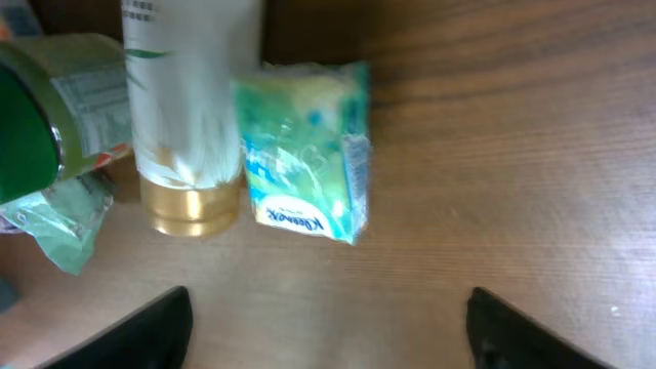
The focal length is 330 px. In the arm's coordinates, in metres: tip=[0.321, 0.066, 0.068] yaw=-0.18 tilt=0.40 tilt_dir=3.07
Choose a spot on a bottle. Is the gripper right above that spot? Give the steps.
Bottle: at (65, 103)
Going straight down, the gripper lands at: (388, 188)
Error right in the image ≈ -0.134 m
Error up in the image ≈ 0.040 m
Image right, in the arm's axes = (cos(yaw), sin(yaw)) = (cos(-0.18), sin(-0.18)) = (0.984, -0.179)
Image up, in the arm's axes = (-sin(yaw), cos(yaw)) = (0.179, 0.984)
Move = error right × image right + error up × image up = -0.134 × (0.984, -0.179) + 0.040 × (0.179, 0.984) = (-0.125, 0.063) m
Target = tip + move = (0.321, 0.066) + (-0.125, 0.063) = (0.196, 0.129) m
Length of the move = √((-0.125)² + 0.063²) = 0.140 m
Lined up (within 0.02 m)? 0.140 ≥ 0.02, so no
